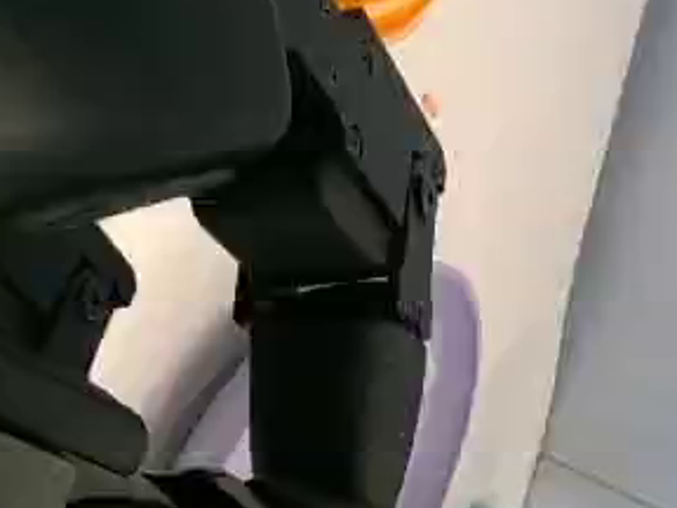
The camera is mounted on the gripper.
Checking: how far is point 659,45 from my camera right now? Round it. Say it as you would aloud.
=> fifty-four centimetres
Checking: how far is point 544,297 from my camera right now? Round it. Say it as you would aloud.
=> fifty-four centimetres
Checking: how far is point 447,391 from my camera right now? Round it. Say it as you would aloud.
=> thirty-seven centimetres
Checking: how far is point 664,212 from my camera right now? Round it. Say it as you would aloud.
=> fifty-six centimetres
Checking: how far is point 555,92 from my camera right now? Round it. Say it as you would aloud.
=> forty-three centimetres
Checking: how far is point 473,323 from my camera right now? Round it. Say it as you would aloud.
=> thirty-five centimetres
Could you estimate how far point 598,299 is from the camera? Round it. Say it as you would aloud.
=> fifty-nine centimetres
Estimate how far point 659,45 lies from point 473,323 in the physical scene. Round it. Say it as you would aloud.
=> twenty-seven centimetres
